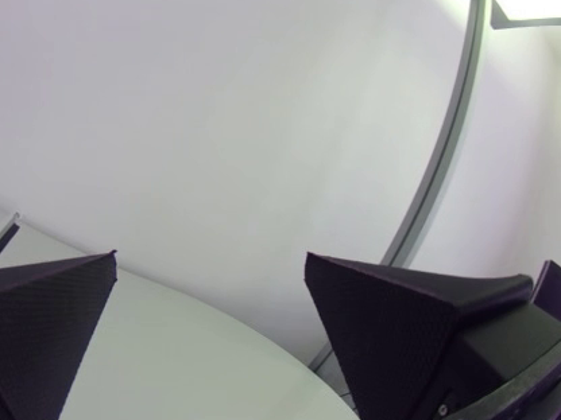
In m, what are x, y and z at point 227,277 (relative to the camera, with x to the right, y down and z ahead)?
(-0.142, 0.189, 0.825)

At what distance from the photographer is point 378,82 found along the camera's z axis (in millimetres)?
810

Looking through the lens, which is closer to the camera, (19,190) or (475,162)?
(19,190)

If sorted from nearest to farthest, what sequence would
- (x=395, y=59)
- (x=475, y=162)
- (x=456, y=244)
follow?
(x=395, y=59)
(x=475, y=162)
(x=456, y=244)

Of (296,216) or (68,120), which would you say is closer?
(68,120)

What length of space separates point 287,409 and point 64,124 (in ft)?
2.669

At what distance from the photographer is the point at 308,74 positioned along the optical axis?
28.97 inches

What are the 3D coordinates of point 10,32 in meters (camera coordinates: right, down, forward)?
(-0.651, -0.442, 0.440)

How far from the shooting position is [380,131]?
0.854 meters

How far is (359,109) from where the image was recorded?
81.2cm

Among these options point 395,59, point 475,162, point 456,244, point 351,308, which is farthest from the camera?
point 456,244

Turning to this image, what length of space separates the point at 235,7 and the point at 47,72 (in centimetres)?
49.3

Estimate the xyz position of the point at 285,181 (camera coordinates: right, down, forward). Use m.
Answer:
(0.013, -0.075, 0.796)

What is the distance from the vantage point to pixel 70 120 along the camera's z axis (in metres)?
0.575

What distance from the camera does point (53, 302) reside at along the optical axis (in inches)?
2.17

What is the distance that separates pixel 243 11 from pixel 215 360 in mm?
809

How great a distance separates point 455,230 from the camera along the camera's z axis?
1100 mm

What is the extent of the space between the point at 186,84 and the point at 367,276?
0.691 m

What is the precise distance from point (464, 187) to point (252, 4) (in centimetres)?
98.5

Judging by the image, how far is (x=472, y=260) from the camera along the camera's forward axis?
121.4 centimetres

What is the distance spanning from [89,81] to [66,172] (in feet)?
0.766

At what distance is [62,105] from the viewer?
55.6cm
